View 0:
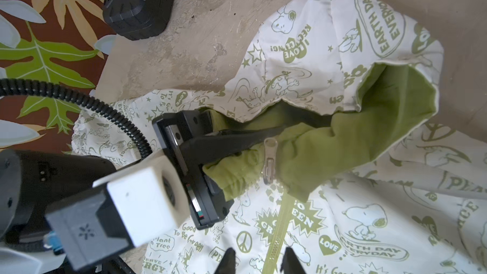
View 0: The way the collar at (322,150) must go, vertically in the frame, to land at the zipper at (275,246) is down.
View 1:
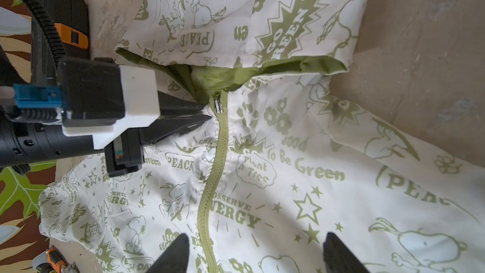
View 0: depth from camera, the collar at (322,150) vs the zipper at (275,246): closer
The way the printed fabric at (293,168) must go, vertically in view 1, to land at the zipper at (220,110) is up.
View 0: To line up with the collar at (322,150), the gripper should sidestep right.
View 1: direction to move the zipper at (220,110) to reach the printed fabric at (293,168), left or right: right
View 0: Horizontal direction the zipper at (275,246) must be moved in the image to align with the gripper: left.
